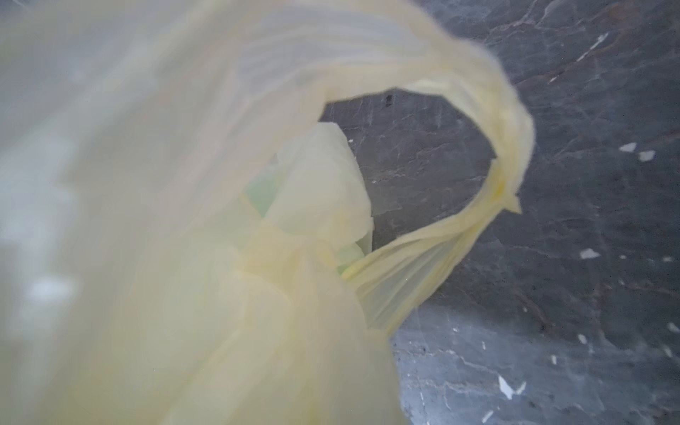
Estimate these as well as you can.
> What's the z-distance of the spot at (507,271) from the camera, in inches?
around 5.2 in
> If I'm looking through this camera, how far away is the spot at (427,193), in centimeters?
around 15.6 cm
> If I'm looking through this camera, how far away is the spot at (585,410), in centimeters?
around 11.2 cm
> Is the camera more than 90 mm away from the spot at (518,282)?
yes
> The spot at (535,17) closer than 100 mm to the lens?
no
